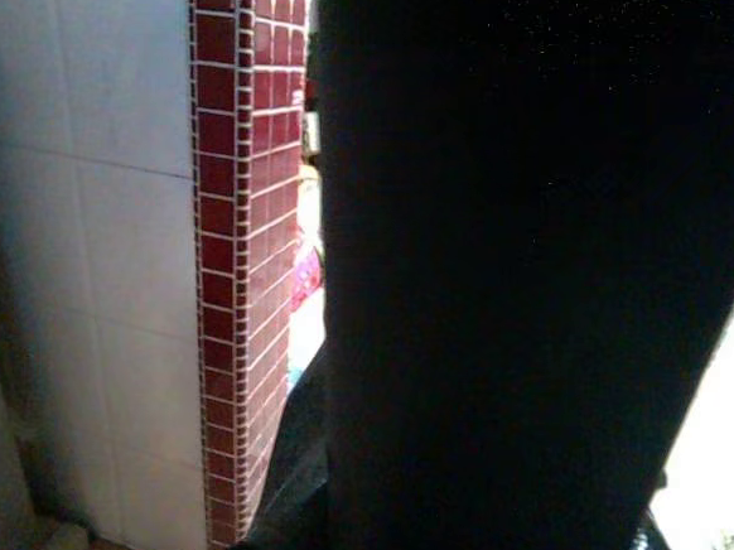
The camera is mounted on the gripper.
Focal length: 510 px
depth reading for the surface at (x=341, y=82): 0.059 meters.
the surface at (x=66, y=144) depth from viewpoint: 0.645 meters.
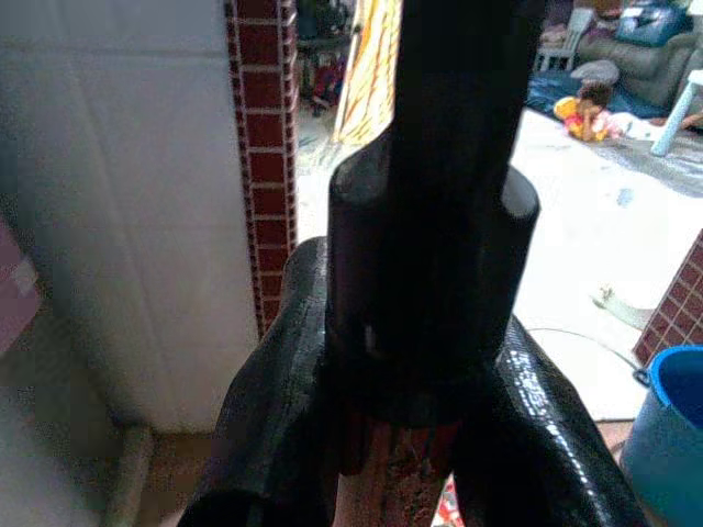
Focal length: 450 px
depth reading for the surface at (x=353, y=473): 0.073 meters.
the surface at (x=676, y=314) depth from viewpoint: 1.021 meters.
